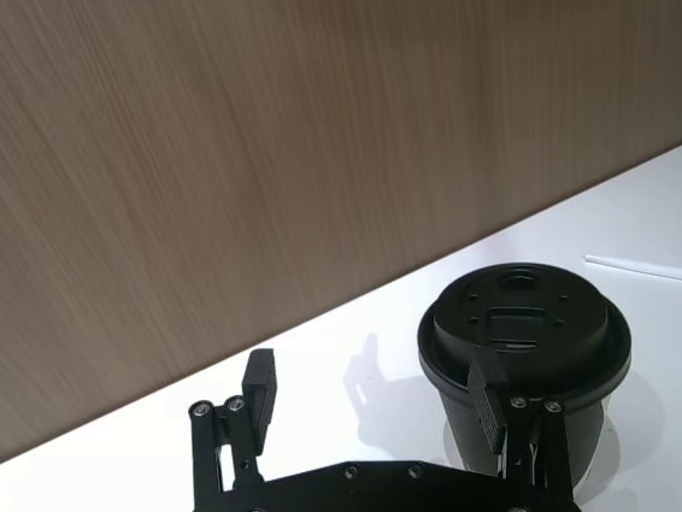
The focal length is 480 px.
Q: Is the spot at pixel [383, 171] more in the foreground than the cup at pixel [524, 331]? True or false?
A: false
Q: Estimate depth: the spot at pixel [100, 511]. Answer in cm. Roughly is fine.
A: about 29 centimetres
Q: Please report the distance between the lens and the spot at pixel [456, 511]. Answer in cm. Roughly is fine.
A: about 10 centimetres
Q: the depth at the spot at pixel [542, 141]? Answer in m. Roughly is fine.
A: about 0.46 metres
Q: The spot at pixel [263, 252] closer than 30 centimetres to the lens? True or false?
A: false
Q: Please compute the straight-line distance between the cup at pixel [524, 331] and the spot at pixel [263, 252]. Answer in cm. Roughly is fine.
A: about 24 centimetres
